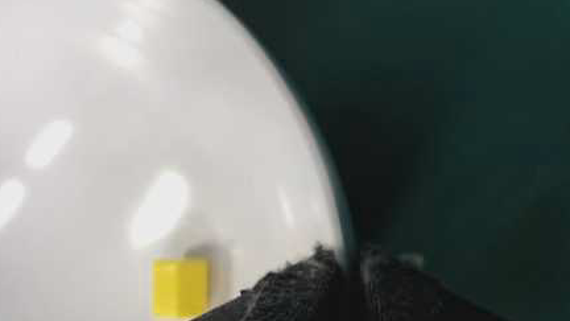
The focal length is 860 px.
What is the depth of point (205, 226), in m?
0.220
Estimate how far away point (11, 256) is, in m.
0.240
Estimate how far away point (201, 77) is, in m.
0.198
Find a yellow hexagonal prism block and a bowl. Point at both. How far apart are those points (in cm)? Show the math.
Yellow hexagonal prism block: pixel (178, 284), depth ~ 21.7 cm
Bowl: pixel (67, 69), depth ~ 21.4 cm
Offset in the image plane ~ 6.0 cm
Depth offset = 21.7 - 21.4 = 0.3 cm
Distance = sqrt(offset in the image plane**2 + depth offset**2) = sqrt(6.0**2 + 0.3**2) = 6.0 cm
